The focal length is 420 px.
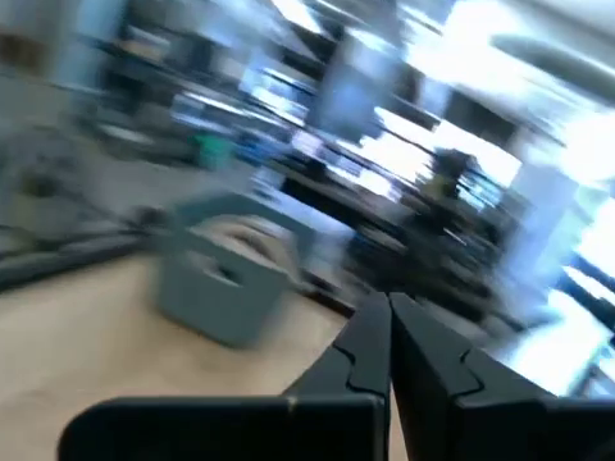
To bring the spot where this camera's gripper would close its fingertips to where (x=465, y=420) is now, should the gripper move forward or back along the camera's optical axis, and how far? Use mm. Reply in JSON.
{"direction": "back", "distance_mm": 55}

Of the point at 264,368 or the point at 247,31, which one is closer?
the point at 264,368

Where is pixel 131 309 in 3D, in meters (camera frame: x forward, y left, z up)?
(0.499, 0.202, -0.092)

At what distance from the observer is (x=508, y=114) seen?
3.80 metres

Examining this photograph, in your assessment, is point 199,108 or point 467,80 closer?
point 467,80

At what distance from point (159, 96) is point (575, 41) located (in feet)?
13.76

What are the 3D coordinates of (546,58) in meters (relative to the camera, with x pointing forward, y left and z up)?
(3.664, -2.230, 1.611)

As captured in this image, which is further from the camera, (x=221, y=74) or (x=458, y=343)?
(x=221, y=74)

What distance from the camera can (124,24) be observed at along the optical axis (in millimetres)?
4447

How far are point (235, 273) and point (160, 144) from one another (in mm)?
4664

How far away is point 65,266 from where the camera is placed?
0.51 meters

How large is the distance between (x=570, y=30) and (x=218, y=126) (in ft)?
12.04

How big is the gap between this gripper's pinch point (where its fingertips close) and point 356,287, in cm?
76.3

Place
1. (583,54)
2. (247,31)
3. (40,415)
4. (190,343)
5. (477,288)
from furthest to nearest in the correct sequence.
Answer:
(247,31) > (583,54) > (477,288) > (190,343) > (40,415)

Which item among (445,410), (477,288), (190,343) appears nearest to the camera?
(445,410)

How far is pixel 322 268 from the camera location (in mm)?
884

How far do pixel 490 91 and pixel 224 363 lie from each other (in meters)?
4.14

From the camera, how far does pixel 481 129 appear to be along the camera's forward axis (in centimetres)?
388.8

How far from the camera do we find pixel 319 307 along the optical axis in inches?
28.86

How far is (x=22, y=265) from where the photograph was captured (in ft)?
1.54

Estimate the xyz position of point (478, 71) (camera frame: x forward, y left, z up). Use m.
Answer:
(3.883, -1.662, 1.549)

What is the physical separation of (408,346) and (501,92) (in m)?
4.39

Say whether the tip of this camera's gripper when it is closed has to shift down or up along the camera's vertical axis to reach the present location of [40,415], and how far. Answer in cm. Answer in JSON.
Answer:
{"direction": "down", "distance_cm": 11.9}

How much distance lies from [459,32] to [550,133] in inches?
51.69

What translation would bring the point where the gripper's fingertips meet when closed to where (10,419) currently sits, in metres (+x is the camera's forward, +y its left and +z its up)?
(0.207, 0.233, -0.116)

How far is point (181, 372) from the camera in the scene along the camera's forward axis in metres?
0.43

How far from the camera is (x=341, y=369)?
0.07 meters
